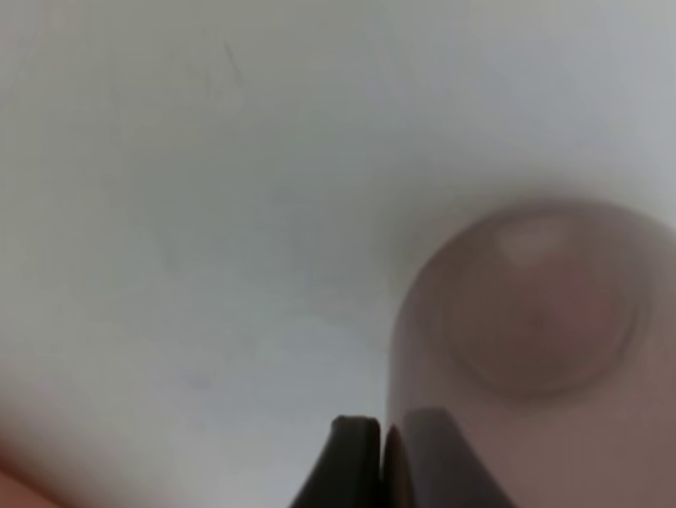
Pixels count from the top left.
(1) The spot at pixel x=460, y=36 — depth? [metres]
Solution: 0.137
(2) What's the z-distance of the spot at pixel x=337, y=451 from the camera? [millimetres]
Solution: 108
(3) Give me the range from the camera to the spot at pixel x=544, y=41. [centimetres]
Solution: 13.7
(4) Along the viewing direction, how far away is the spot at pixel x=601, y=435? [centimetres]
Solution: 15.7
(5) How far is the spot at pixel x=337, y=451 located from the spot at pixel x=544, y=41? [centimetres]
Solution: 8.0
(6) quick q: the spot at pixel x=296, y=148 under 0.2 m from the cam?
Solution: Yes
